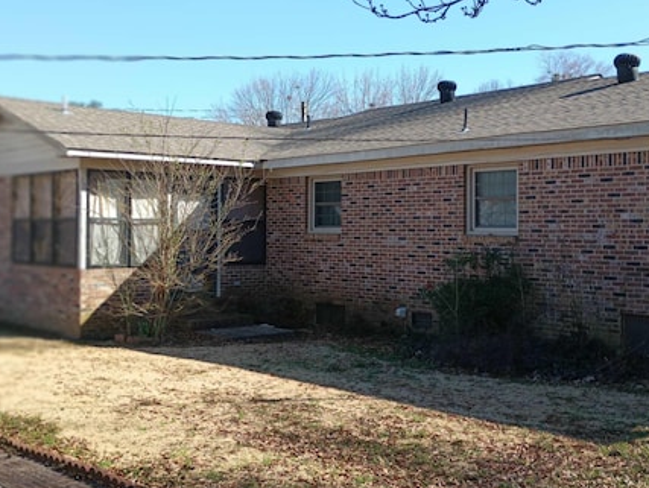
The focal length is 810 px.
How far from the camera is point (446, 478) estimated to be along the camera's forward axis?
579 centimetres

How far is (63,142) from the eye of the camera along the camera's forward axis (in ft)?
43.4

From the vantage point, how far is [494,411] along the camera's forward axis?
789 cm

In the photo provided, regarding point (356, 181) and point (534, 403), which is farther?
point (356, 181)

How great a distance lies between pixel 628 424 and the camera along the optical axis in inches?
283

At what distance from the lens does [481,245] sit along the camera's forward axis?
469 inches

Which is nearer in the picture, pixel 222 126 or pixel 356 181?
pixel 356 181

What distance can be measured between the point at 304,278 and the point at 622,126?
701cm

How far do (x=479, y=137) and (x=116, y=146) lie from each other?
6103mm

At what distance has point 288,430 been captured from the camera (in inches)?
286

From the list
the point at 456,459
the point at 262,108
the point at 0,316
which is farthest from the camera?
the point at 262,108

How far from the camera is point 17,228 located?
52.9 ft

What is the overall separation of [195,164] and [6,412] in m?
6.77

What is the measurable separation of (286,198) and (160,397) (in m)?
7.09

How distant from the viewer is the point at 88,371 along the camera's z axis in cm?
1075

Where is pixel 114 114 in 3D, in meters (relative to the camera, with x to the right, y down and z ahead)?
(-4.10, -2.54, 16.23)

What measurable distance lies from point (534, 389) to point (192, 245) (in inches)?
263

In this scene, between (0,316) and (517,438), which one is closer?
(517,438)

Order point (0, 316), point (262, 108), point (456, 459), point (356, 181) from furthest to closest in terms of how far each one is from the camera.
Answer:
1. point (262, 108)
2. point (0, 316)
3. point (356, 181)
4. point (456, 459)

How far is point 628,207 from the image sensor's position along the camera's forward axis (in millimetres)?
10058

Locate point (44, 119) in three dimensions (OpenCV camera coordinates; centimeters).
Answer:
(-491, -220, 1468)

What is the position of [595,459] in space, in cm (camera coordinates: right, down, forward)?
(206, 165, 612)

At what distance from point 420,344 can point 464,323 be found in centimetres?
97
